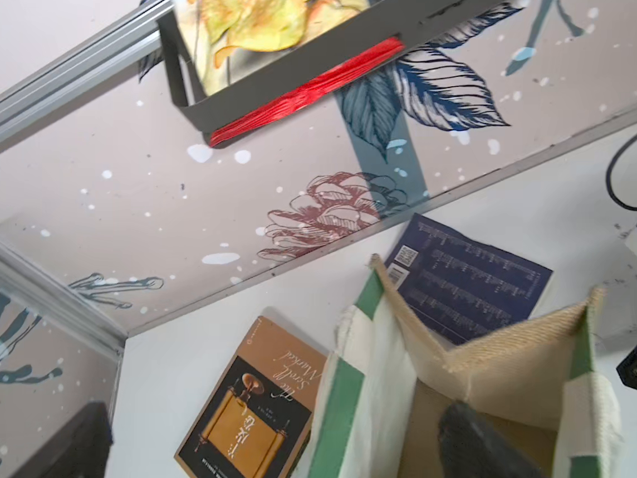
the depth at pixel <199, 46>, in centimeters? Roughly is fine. That's 31 cm.
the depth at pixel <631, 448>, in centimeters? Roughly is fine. That's 40 cm.
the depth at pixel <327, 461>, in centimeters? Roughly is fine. That's 26 cm.
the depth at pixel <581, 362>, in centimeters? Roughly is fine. That's 24 cm.
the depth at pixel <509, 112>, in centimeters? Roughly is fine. That's 59 cm.
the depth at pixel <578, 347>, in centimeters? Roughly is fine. That's 25 cm.
